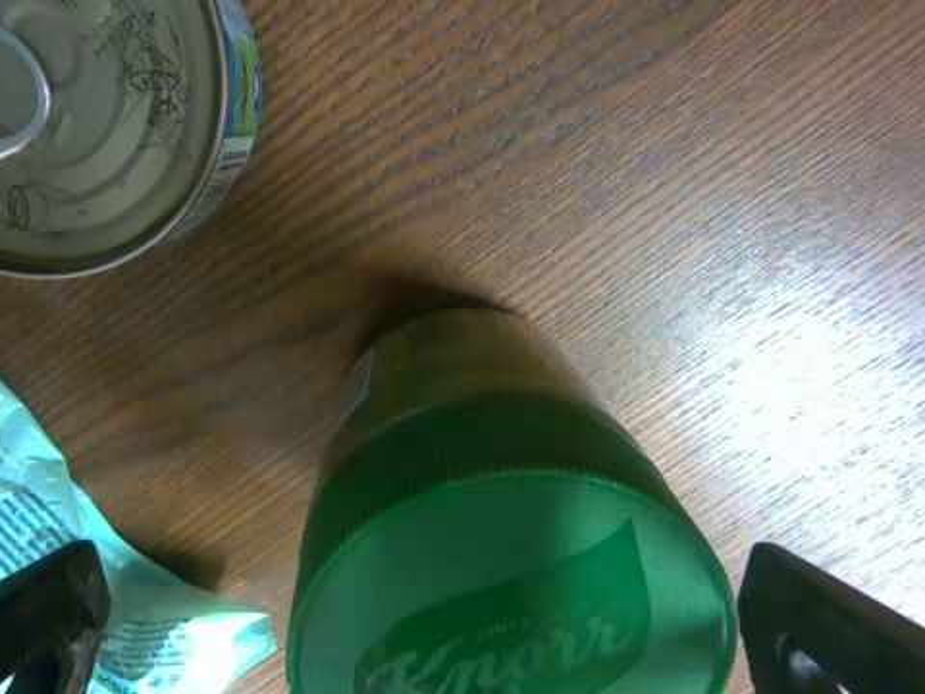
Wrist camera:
Prompt: To switch this shot from landscape to portrait, suppose you rotate it a quarter turn to the right, clockwise. Would the metal can @ (39, 124) then sit above or below the green-lidded jar @ (511, 571)?
Response: above

Prompt: Cropping slivers off the image's upper edge, which object is lost sooner, the metal can @ (39, 124) or the green-lidded jar @ (511, 571)?
Response: the metal can

Prompt: If the green-lidded jar @ (511, 571) and the metal can @ (39, 124) exchange spots in this image, where does the green-lidded jar @ (511, 571) sit relative to the metal can @ (39, 124), left or right?
Response: left

